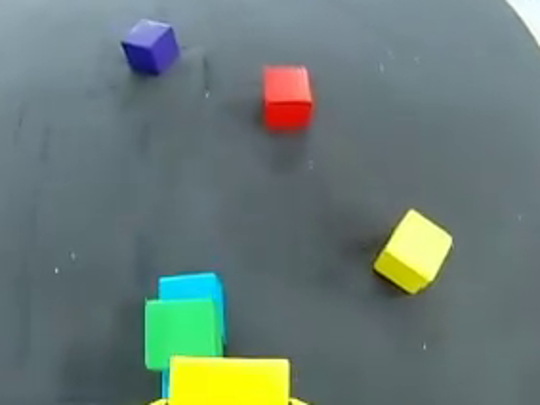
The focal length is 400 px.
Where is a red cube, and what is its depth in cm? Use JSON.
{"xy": [287, 83], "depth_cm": 24.3}
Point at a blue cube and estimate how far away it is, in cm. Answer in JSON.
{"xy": [189, 283], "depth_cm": 20.6}
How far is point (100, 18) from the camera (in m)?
0.334
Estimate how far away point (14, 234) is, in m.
0.262
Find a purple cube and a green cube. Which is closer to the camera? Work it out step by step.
Purple cube: at (151, 44), depth: about 26.8 cm
Green cube: at (184, 325), depth: about 16.9 cm
Depths: 16.9 < 26.8
Answer: green cube
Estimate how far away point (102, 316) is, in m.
0.236
